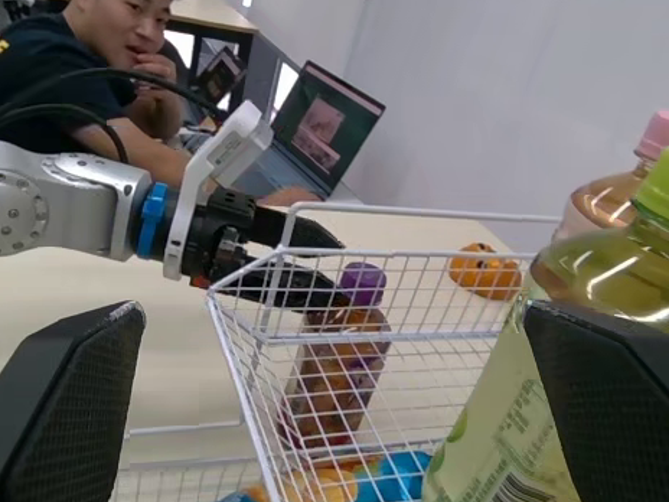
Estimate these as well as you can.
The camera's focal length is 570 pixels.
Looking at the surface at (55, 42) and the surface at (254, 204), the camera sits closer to the surface at (254, 204).
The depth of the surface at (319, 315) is 0.358 m.
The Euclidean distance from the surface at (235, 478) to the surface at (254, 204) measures 0.189 m.
